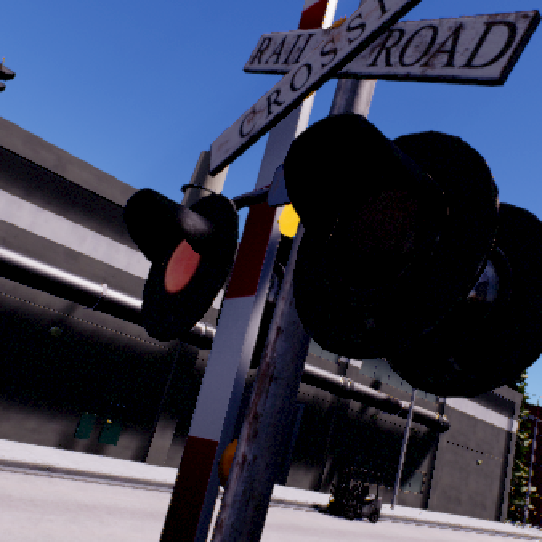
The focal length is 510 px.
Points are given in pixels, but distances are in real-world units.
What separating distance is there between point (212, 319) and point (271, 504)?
345 inches

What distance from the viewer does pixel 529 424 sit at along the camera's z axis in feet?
162

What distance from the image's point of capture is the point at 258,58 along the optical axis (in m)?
3.13

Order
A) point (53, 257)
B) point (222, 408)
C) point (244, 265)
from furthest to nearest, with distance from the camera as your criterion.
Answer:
point (53, 257) → point (244, 265) → point (222, 408)

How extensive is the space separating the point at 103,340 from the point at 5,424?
4520 millimetres

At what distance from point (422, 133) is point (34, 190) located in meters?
21.3

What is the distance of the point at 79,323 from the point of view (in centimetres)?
2129

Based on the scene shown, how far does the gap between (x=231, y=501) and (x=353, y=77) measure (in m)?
1.85

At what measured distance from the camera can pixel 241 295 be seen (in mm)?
2460

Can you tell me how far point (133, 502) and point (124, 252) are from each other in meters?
10.7

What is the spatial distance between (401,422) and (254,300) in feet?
112

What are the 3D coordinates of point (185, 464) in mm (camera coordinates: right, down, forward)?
(-368, 848, 2275)

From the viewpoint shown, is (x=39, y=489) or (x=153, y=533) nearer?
(x=153, y=533)

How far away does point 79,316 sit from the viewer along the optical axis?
21.3 m

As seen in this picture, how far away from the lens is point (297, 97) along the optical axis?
8.23 ft

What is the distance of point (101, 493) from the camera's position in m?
15.7

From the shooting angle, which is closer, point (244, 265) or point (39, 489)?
point (244, 265)

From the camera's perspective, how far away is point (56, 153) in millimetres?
20882

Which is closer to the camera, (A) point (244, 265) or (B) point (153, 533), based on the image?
(A) point (244, 265)

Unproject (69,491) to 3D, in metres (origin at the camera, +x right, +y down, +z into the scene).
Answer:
(-5.62, 6.23, 14.89)

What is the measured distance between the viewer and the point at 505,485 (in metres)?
41.7

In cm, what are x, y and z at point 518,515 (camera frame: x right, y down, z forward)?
(2342, 2304, 4637)

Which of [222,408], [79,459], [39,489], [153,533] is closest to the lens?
[222,408]
